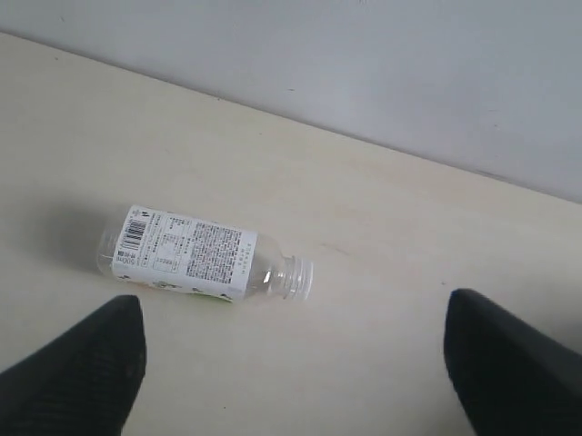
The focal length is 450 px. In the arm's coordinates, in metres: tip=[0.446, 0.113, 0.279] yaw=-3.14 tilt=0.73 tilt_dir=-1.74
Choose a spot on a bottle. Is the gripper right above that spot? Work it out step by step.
Bottle: pixel (200, 257)
Going straight down, the gripper lands at: (232, 356)
Gap right in the image: about -0.034 m
Gap up in the image: about 0.075 m
Image right, in the arm's axes = (cos(yaw), sin(yaw)) = (cos(-3.14), sin(-3.14)) = (-1.000, -0.002)
Image up, in the arm's axes = (-sin(yaw), cos(yaw)) = (0.002, -1.000)
Move = gap right * image right + gap up * image up = -0.034 * (-1.000, -0.002) + 0.075 * (0.002, -1.000) = (0.034, -0.075) m
Goal = tip + move = (0.446, 0.113) + (0.034, -0.075) = (0.480, 0.038) m
Distance to move = sqrt(0.034^2 + (-0.075)^2) = 0.082 m
Lined up (within 0.02 m)? 0.082 >= 0.02, so no
